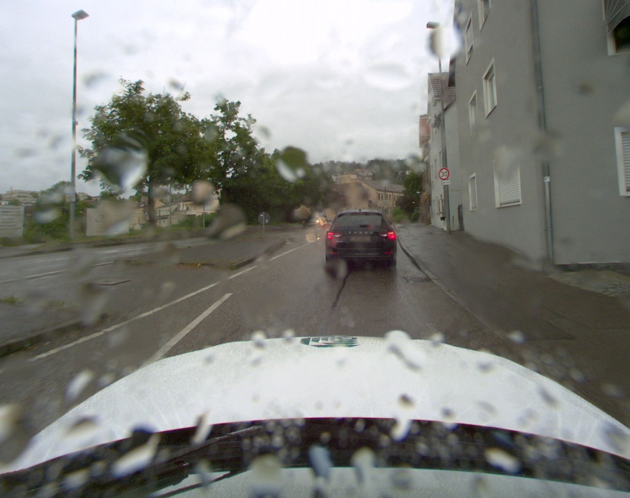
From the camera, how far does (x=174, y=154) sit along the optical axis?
1744 cm

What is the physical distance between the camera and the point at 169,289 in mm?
6667

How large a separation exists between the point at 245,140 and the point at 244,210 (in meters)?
5.71

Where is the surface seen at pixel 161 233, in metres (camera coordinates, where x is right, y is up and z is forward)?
(-8.04, 0.85, 18.76)

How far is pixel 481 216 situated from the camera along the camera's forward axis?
1205 centimetres

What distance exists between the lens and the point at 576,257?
6.84m

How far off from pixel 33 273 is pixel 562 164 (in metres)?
11.8

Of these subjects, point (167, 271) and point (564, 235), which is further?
point (167, 271)

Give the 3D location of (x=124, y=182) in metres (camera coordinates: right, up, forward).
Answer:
(-10.13, 3.52, 18.72)

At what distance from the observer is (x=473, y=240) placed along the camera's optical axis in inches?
484

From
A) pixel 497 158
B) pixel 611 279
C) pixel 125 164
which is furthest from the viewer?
pixel 125 164

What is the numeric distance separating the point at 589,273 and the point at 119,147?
18216 millimetres

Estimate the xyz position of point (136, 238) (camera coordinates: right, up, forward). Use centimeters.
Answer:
(-848, 57, 1706)

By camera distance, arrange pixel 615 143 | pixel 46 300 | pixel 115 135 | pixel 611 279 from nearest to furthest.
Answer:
pixel 46 300 < pixel 611 279 < pixel 615 143 < pixel 115 135

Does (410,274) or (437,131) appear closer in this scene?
(410,274)

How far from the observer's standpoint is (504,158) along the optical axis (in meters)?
9.18

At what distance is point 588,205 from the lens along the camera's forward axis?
6.72m

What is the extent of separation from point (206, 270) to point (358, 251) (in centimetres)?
361

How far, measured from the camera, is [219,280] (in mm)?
7330

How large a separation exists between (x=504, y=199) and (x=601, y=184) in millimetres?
2899

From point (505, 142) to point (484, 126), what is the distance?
94.6 inches

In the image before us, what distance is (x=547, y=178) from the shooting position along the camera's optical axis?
6754 mm
